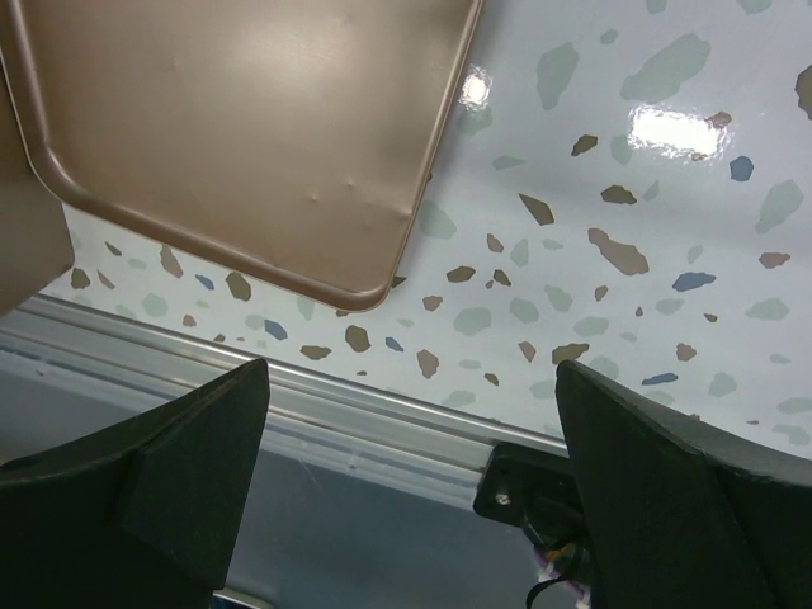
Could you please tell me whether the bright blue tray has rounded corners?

The tray is bronze-brown, with rounded corners.

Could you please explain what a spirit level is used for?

A spirit level is used to check whether a surface is perfectly horizontal or vertical.

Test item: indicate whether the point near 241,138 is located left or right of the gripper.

left

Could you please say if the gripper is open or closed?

The gripper is open, with a wide gap between its fingers.

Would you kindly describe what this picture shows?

A metallic brown tray rests on a glossy white speckled surface with a metal rail along its edge, with two dark gripper fingers in the foreground.

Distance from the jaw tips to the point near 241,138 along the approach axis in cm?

~11.5 cm

